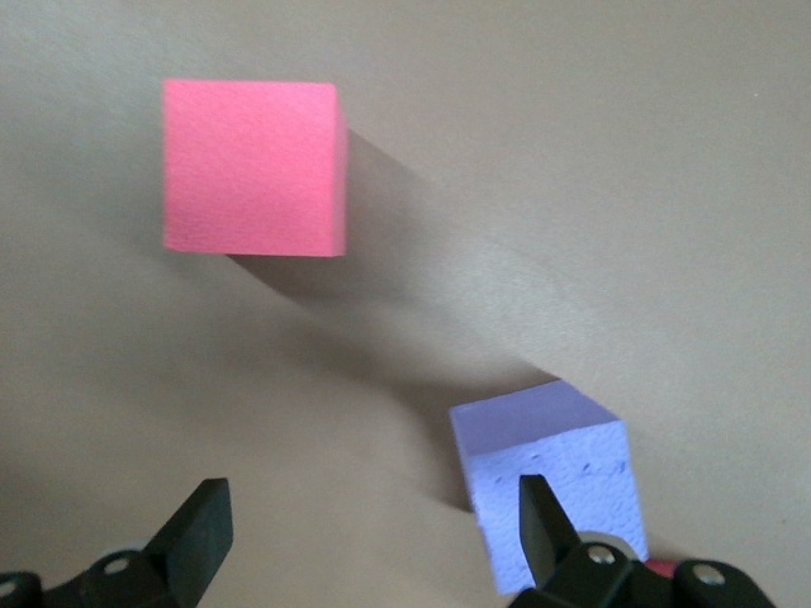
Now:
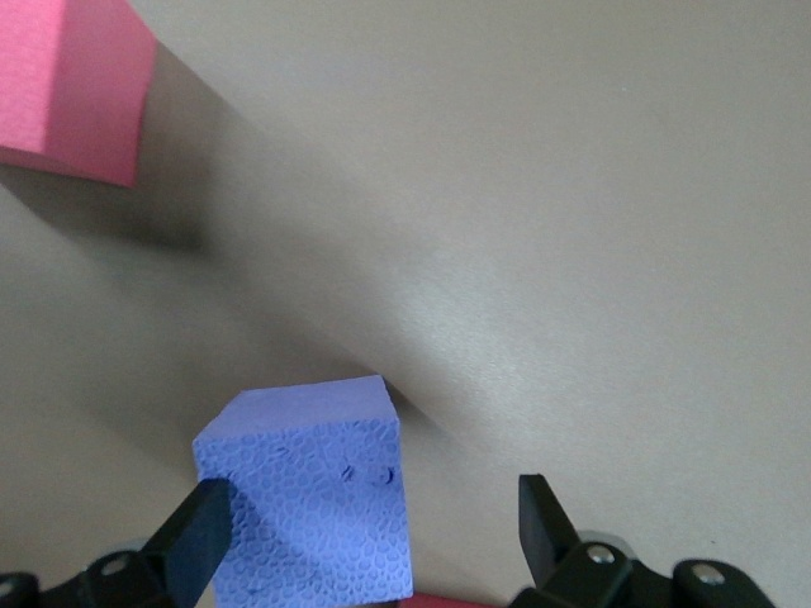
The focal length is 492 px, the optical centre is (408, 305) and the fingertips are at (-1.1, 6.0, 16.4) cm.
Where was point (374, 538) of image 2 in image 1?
[613, 517]
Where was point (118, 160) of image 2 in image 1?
[341, 237]
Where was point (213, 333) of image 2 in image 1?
[418, 361]
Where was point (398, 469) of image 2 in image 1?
[628, 461]
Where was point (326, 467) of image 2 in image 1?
[571, 466]
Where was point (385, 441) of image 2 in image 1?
[617, 440]
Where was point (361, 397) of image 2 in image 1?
[572, 403]
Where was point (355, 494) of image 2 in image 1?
[595, 485]
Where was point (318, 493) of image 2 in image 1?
[567, 487]
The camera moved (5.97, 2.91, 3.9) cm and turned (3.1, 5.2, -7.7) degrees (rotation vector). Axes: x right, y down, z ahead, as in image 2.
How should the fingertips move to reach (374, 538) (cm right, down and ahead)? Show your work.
Match in image 1: (613, 517)
Lens distortion: small
With the camera's turn undone = (613, 517) rotated by (-3.1, -5.2, 7.7) degrees = (536, 565)
Disparity in x = 536 - 374 = 162 px
Pixels from centre = 536 - 408 = 128 px
Depth = (focal length * move right - pixels from centre * move ahead) / disparity = (492 * 5.97 - 128 * 3.9) / 162 = (2937.24 - 499.2) / 162 = 2438.04 / 162 = 15.0 cm
Right of the camera = (x - centre x) * depth / focal length = (374 - 408) * 15.0 / 492 = -1.0 cm
Down from the camera = (y - centre y) * depth / focal length = (538 - 305) * 15.0 / 492 = 7.1 cm
Offset = (right, down, depth) - fingertips = (-1.0, 7.1, 15.0) - (-1.1, 6.0, 16.4) = (0.1, 1.1, -1.4) cm
Is that point where the fingertips would close? maybe
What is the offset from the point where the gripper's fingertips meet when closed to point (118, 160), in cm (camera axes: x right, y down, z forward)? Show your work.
Match in image 1: (341, 237)
Lens distortion: small
With the camera's turn undone = (341, 237) rotated by (-3.1, -5.2, 7.7) degrees = (304, 252)
Disparity in x = 304 - 118 = 186 px
Pixels from centre = 304 - 408 = -104 px
Depth = (focal length * move right - pixels from centre * move ahead) / disparity = (492 * 5.97 - (-104) * 3.9) / 186 = (2937.24 - (-405.6)) / 186 = 3342.84 / 186 = 18.0 cm
Right of the camera = (x - centre x) * depth / focal length = (118 - 408) * 18.0 / 492 = -10.6 cm
Down from the camera = (y - centre y) * depth / focal length = (160 - 305) * 18.0 / 492 = -5.3 cm
Offset = (right, down, depth) - fingertips = (-10.6, -5.3, 18.0) - (-1.1, 6.0, 16.4) = (-9.5, -11.3, 1.6) cm
Is that point where the fingertips would close? no
